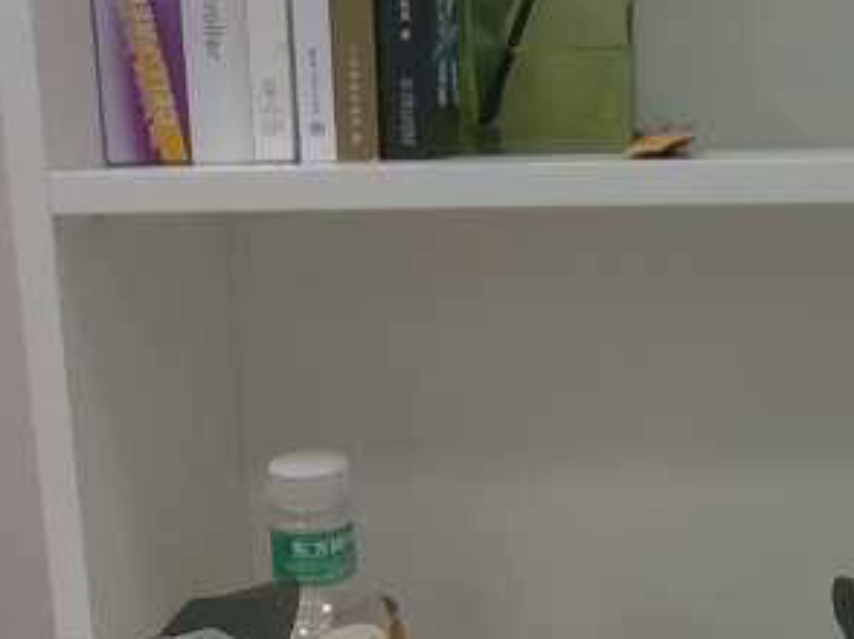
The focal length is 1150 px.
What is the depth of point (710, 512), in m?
0.743
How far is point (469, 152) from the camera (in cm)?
59.1
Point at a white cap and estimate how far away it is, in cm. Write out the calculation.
Location: (309, 483)
Opposite edges: (268, 482), (347, 482)
Apparent size = 347 - 268 = 79 px
Real size: about 3.6 cm
Distance from the camera = focal length * real size / apparent size = 1150 * 3.6 / 79 = 52.4 cm
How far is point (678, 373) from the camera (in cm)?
72.8
